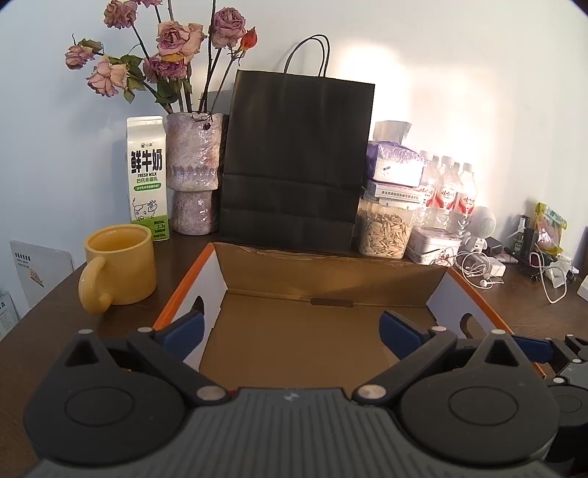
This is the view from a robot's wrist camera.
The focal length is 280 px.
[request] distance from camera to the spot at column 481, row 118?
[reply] 20.4in
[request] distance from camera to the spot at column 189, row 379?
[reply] 2.5in
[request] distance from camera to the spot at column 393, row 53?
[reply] 18.6in
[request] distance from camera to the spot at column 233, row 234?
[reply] 20.4in
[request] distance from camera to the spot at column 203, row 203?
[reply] 20.1in
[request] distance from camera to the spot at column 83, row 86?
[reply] 19.0in
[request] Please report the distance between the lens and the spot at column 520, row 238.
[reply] 23.3in
